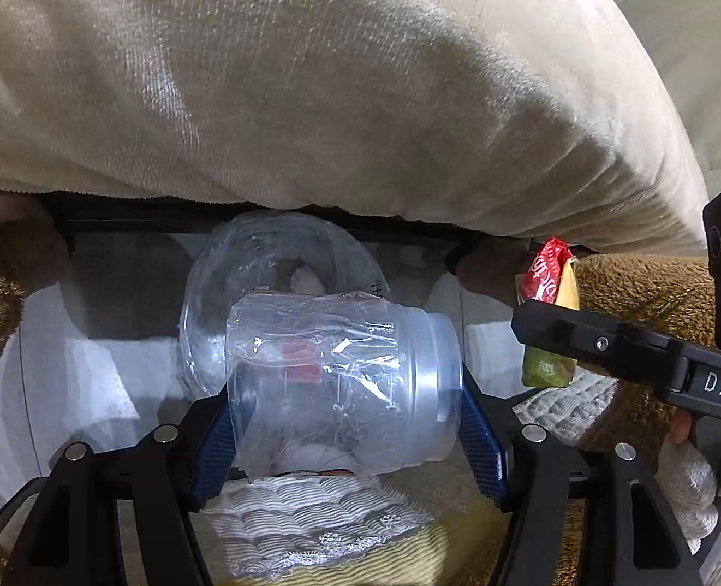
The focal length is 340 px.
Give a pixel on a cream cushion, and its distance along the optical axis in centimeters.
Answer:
[295, 72], 8.5 centimeters

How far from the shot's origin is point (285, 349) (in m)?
0.10

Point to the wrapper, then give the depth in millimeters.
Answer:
(547,368), 128 millimeters

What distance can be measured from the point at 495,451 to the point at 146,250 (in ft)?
1.57

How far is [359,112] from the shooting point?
107 mm

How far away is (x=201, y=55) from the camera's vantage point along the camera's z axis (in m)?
0.07

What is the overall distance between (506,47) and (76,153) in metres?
0.16

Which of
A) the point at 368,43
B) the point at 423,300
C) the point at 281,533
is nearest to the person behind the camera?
the point at 368,43

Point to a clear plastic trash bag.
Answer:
(263, 258)

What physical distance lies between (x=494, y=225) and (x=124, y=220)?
43.9 centimetres

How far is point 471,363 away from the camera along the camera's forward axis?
648 millimetres

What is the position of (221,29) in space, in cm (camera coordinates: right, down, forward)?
(-3.7, -7.0, 6.4)

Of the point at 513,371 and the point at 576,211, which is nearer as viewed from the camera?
the point at 576,211

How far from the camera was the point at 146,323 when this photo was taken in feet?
1.32

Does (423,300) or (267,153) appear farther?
(423,300)

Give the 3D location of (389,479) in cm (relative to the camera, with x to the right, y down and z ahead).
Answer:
(3.4, 21.3, 34.3)

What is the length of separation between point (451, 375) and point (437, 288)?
20.89 inches

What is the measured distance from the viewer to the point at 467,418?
94 mm

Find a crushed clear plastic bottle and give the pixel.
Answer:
(344, 384)

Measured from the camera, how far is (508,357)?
698 mm

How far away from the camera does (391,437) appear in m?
0.10
